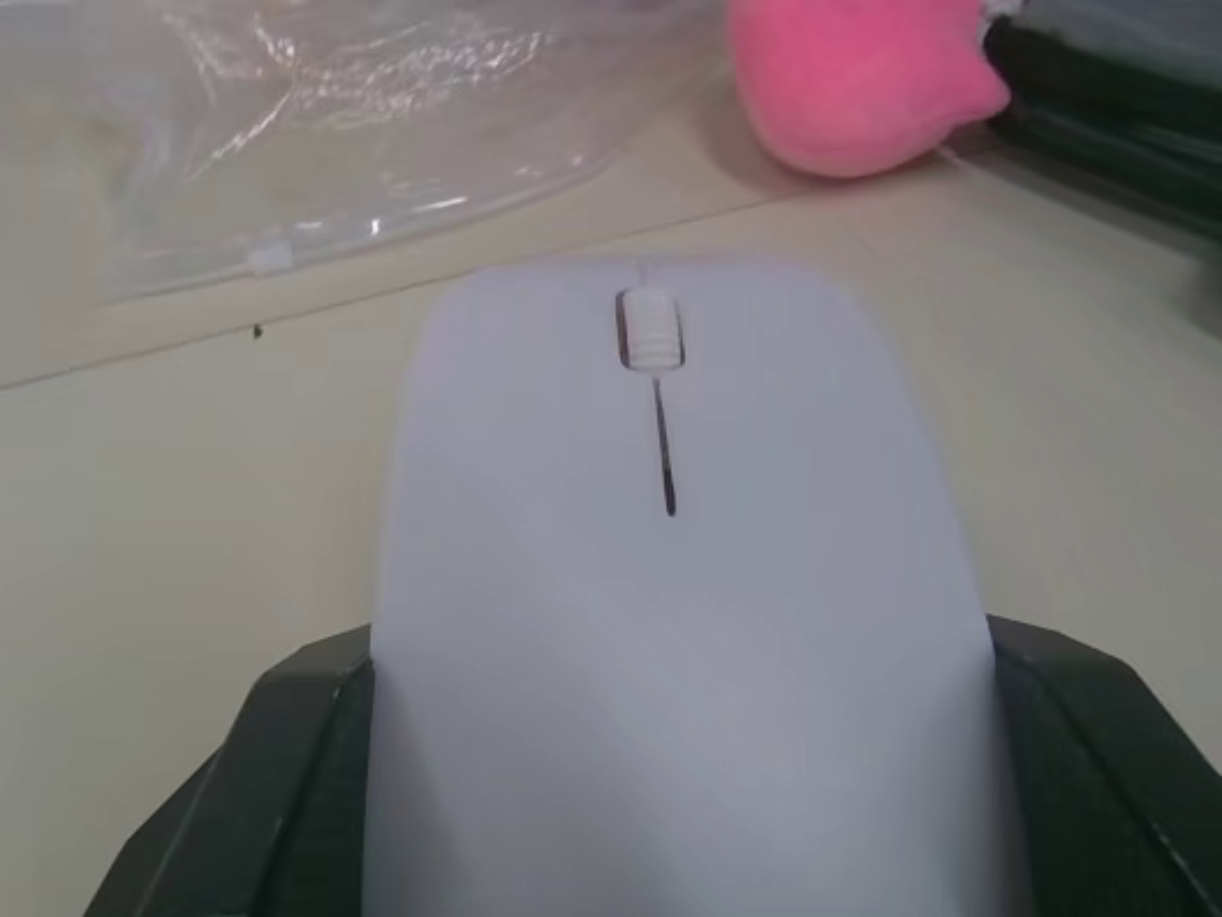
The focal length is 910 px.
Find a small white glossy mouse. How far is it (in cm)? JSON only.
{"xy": [697, 855], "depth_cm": 7.2}
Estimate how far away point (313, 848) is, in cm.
6.6
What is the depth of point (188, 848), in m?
0.062
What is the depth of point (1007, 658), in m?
0.081
